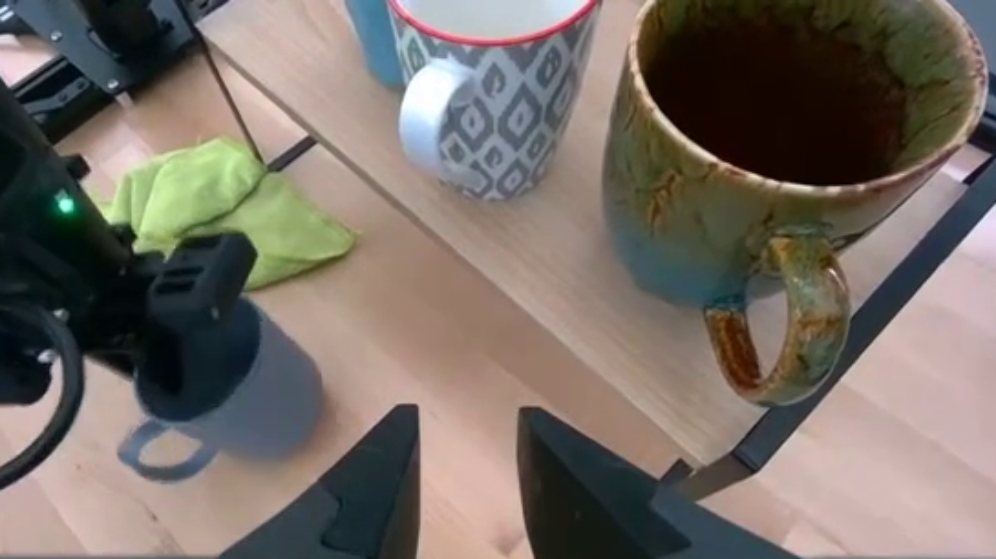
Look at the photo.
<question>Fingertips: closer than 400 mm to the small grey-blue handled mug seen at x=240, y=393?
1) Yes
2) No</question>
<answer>1</answer>
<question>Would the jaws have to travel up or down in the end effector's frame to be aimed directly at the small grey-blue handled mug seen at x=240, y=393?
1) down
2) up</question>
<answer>1</answer>
